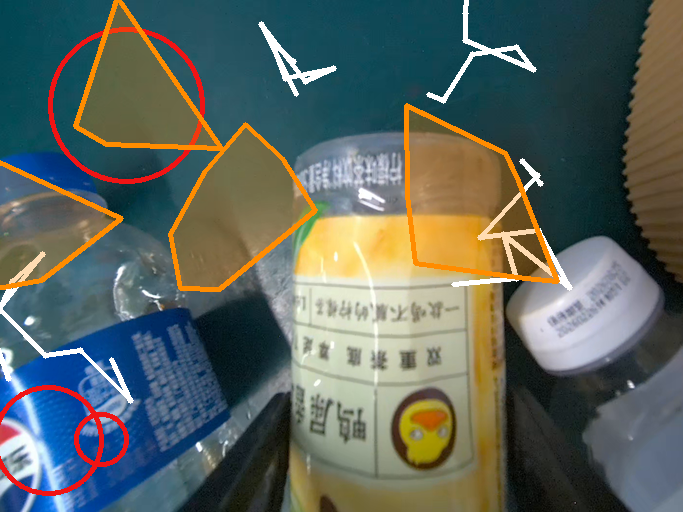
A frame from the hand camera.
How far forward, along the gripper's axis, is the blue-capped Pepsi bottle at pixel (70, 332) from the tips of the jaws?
1.1cm
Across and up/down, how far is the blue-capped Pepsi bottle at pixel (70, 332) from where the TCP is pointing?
9.2cm to the left, 1.7cm up
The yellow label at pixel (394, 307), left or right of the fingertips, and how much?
0.2cm to the right
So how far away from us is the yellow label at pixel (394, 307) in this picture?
7.3cm
